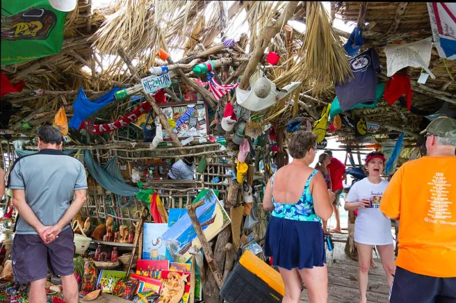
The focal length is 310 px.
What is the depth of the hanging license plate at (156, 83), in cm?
373.8
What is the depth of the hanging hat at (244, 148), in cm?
399.4
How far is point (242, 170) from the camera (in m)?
4.078
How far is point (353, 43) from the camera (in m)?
2.887
